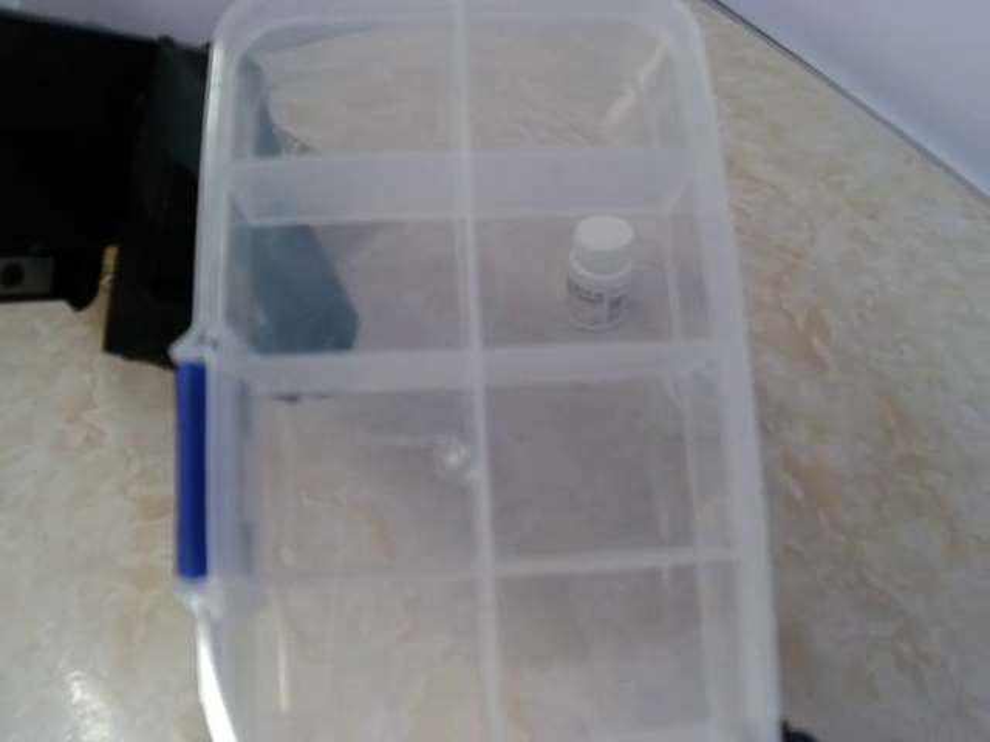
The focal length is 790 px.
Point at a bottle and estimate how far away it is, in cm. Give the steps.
Location: (599, 263)
Edges: (568, 271), (631, 274)
Size in the image = sqrt((631 - 568)^2 + (274 - 271)^2) = 63 px
Physical size ≈ 3.3 cm
Depth = focal length * physical size / size in the image = 790 * 3.3 / 63 = 41.4 cm
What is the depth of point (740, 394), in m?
0.089
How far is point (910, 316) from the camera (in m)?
0.430
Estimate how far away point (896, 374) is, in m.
0.403
